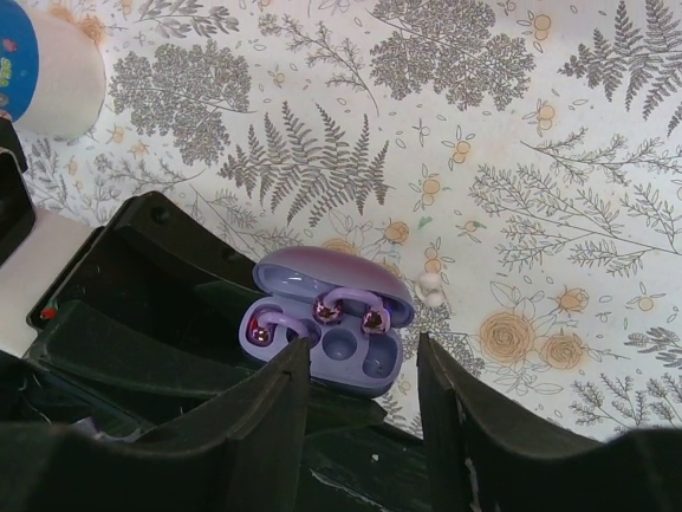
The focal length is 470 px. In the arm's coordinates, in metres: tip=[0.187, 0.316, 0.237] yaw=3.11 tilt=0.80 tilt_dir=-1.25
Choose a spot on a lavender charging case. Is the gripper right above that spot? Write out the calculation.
Lavender charging case: pixel (350, 361)
Spot straight below the gripper: (386, 333)
Gap right in the picture: about -0.013 m
Gap up in the picture: about -0.010 m
Picture right, in the arm's axes = (cos(yaw), sin(yaw)) = (cos(3.11), sin(3.11)) = (-1.000, 0.032)
Picture up, in the arm's axes = (-sin(yaw), cos(yaw)) = (-0.032, -1.000)
Move = gap right * picture right + gap up * picture up = -0.013 * (-1.000, 0.032) + (-0.010) * (-0.032, -1.000) = (0.013, 0.010) m
Target = tip + move = (0.187, 0.316) + (0.013, 0.010) = (0.200, 0.326) m
Distance to move = sqrt(0.013^2 + 0.010^2) = 0.016 m
Lined up (within 0.02 m)? 0.016 < 0.02, so yes
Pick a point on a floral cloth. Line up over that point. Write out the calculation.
Floral cloth: pixel (534, 153)
Spot straight below the gripper: (386, 333)
Gap right in the picture: about 0.047 m
Gap up in the picture: about 0.092 m
Picture right, in the arm's axes = (cos(yaw), sin(yaw)) = (cos(3.11), sin(3.11)) = (-1.000, 0.032)
Picture up, in the arm's axes = (-sin(yaw), cos(yaw)) = (-0.032, -1.000)
Move = gap right * picture right + gap up * picture up = 0.047 * (-1.000, 0.032) + 0.092 * (-0.032, -1.000) = (-0.050, -0.090) m
Target = tip + move = (0.187, 0.316) + (-0.050, -0.090) = (0.137, 0.226) m
Distance to move = sqrt((-0.050)^2 + (-0.090)^2) = 0.103 m
Lined up before moving (within 0.02 m)? 0.103 >= 0.02, so no
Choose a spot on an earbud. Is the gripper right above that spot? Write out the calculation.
Earbud: pixel (261, 328)
Spot straight below the gripper: (386, 333)
Gap right in the picture: about -0.046 m
Gap up in the picture: about 0.001 m
Picture right, in the arm's axes = (cos(yaw), sin(yaw)) = (cos(3.11), sin(3.11)) = (-1.000, 0.032)
Picture up, in the arm's axes = (-sin(yaw), cos(yaw)) = (-0.032, -1.000)
Move = gap right * picture right + gap up * picture up = -0.046 * (-1.000, 0.032) + 0.001 * (-0.032, -1.000) = (0.046, -0.002) m
Target = tip + move = (0.187, 0.316) + (0.046, -0.002) = (0.233, 0.314) m
Distance to move = sqrt(0.046^2 + (-0.002)^2) = 0.046 m
Lined up (within 0.02 m)? 0.046 >= 0.02, so no
